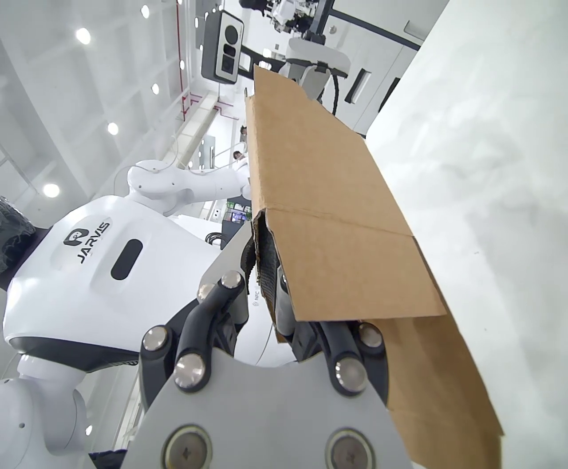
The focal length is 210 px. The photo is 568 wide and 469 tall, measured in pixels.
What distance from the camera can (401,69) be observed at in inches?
25.96

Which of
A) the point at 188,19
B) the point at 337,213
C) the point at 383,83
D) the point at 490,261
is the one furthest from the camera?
the point at 188,19

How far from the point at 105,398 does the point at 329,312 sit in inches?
230.99

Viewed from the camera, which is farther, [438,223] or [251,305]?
[251,305]

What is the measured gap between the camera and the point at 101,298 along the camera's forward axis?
284mm

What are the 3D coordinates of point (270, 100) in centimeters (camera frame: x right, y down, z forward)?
(-0.3, -7.9, 12.6)

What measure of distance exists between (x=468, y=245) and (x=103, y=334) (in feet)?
1.641

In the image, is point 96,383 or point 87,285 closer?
point 87,285

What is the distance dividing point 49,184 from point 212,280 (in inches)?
188.32

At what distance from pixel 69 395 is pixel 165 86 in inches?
263.47

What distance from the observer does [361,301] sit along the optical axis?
0.076 meters

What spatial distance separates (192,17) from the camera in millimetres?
4846

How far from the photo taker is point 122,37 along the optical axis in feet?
12.710

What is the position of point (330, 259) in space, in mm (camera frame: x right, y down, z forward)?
(21, 11, 81)

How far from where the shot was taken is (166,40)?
477.9cm

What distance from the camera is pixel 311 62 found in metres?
0.181

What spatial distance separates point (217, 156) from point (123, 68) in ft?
9.020

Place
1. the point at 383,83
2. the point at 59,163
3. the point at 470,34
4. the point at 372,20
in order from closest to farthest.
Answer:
the point at 470,34
the point at 372,20
the point at 383,83
the point at 59,163

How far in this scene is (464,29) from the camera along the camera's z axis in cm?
32.3

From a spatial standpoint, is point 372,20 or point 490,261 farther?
point 372,20

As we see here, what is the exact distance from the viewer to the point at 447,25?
364 mm

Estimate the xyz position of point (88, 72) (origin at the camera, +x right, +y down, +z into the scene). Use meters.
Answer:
(-3.245, -2.781, 3.423)

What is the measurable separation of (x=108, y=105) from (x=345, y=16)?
208.03 inches
